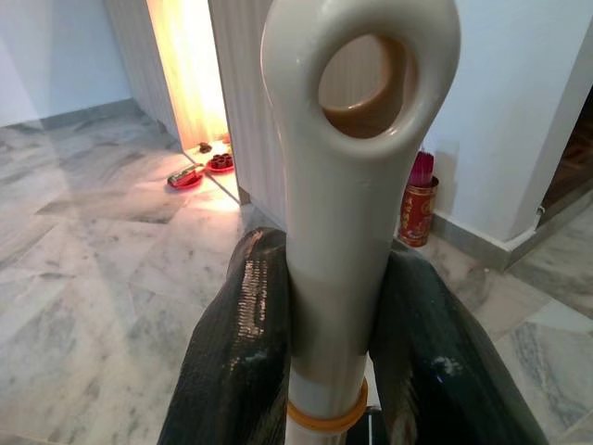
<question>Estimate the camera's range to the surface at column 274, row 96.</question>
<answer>5.9 cm</answer>
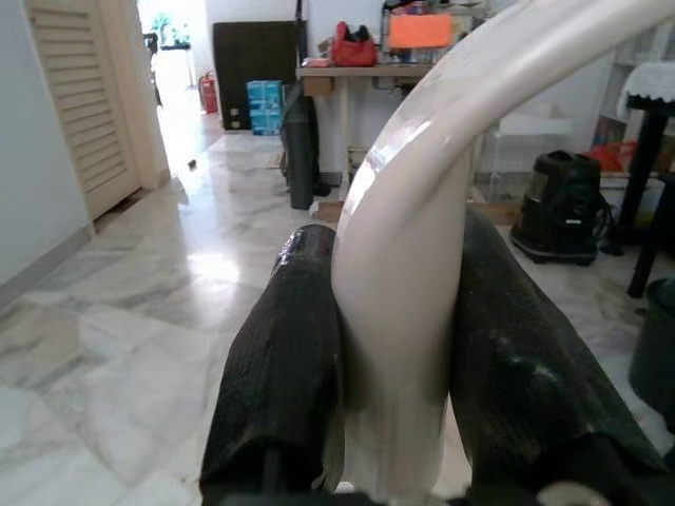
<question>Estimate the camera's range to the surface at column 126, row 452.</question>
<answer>92.4 cm</answer>
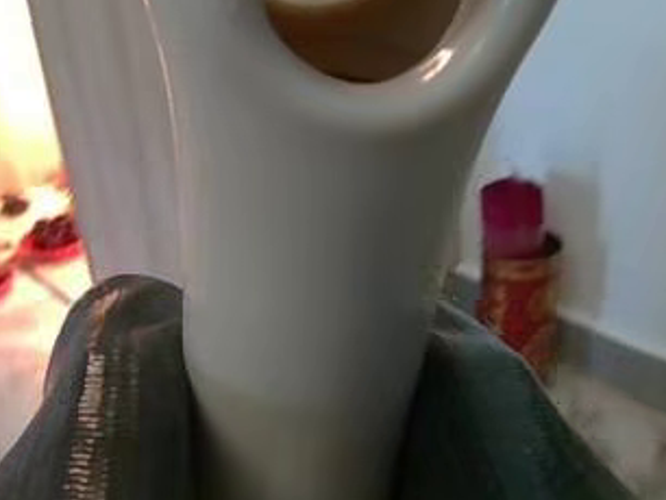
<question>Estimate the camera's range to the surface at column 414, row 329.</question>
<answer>7.1 cm</answer>
